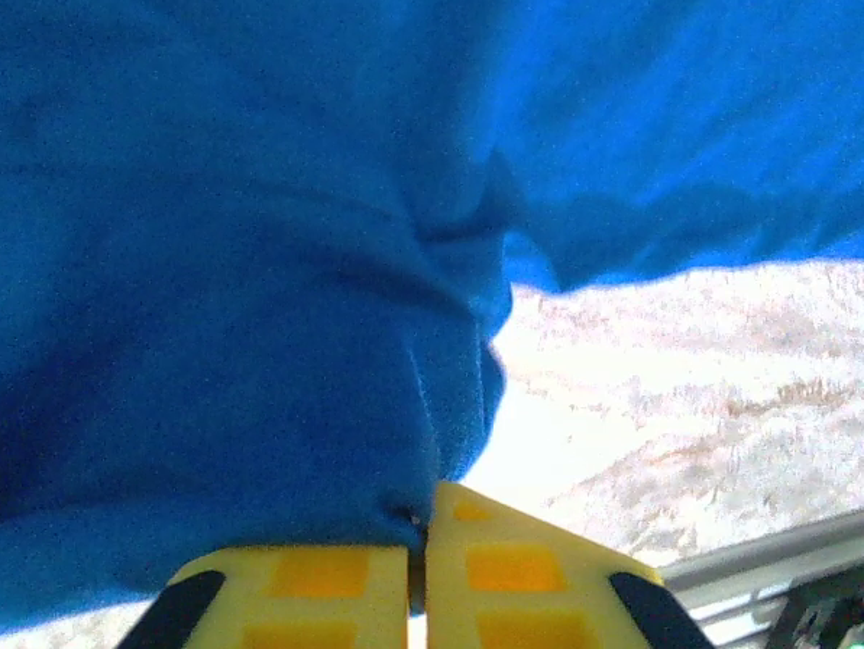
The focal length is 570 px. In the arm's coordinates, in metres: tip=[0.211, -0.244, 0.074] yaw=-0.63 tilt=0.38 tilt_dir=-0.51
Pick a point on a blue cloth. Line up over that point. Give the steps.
Blue cloth: pixel (251, 189)
Where the gripper would land: (327, 353)
Offset right in the picture: about -0.015 m
Offset up in the picture: about 0.044 m
Picture right, in the arm's axes = (cos(yaw), sin(yaw)) = (cos(-0.63), sin(-0.63)) = (0.808, -0.589)
Picture up, in the arm's axes = (-sin(yaw), cos(yaw)) = (0.589, 0.808)
Move = offset right * picture right + offset up * picture up = -0.015 * (0.808, -0.589) + 0.044 * (0.589, 0.808) = (0.014, 0.044) m
New position = tip + move = (0.211, -0.244) + (0.014, 0.044) = (0.225, -0.200) m
Distance to move = sqrt(0.014^2 + 0.044^2) = 0.046 m
Lined up to begin with (within 0.02 m)? 0.046 >= 0.02, so no
